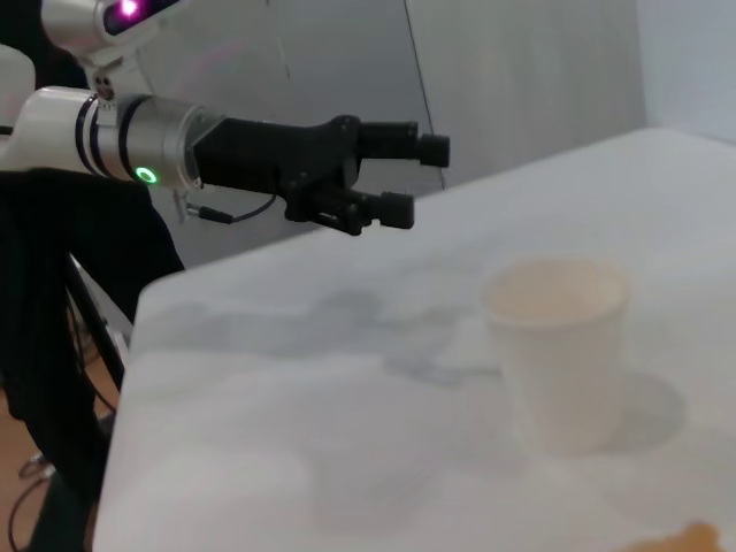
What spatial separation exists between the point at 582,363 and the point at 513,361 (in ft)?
0.106

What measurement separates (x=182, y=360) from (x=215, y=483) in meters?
0.169

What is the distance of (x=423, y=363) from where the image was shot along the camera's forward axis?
1.560ft

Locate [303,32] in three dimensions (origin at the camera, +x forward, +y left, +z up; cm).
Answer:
(185.5, 19.3, 65.0)

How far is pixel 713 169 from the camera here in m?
0.663

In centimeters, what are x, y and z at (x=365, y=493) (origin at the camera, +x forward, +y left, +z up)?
(37.3, 0.6, -11.5)

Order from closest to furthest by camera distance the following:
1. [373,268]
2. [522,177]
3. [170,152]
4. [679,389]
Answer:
[679,389] < [170,152] < [373,268] < [522,177]

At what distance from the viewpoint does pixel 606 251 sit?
1.856 ft

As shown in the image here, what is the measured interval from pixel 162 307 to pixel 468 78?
1.192 metres

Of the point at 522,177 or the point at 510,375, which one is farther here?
the point at 522,177

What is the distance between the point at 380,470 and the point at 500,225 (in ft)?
1.108

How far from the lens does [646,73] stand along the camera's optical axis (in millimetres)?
786

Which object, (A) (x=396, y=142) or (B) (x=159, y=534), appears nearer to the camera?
(B) (x=159, y=534)

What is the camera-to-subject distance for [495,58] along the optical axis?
149.1 centimetres

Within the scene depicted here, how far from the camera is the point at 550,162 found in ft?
2.609

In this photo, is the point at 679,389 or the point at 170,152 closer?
the point at 679,389

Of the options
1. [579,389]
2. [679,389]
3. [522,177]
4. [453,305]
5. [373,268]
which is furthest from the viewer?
[522,177]

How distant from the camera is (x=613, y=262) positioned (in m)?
0.545

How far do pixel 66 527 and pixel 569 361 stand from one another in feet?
4.648

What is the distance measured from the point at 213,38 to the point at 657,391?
1.680 m

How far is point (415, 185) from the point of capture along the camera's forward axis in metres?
2.086

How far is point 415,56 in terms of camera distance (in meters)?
1.936

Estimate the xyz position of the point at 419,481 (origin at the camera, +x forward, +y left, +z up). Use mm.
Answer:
(373, -23, -109)
